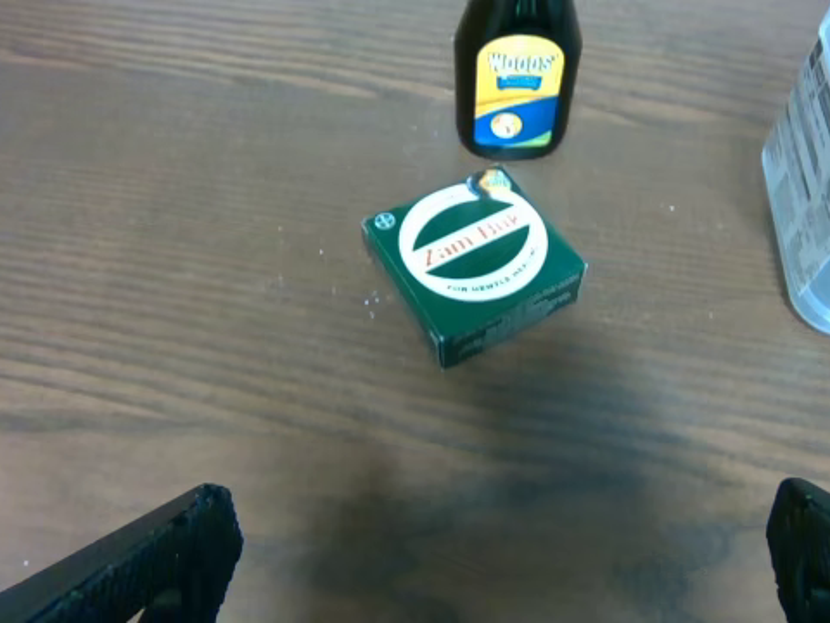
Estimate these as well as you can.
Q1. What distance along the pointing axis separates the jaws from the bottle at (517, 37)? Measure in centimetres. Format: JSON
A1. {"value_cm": 17.3}

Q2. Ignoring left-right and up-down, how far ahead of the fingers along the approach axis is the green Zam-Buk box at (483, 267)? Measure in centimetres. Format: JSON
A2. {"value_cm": 12.5}

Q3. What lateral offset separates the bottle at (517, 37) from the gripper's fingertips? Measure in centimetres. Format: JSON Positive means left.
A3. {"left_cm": -1.1}

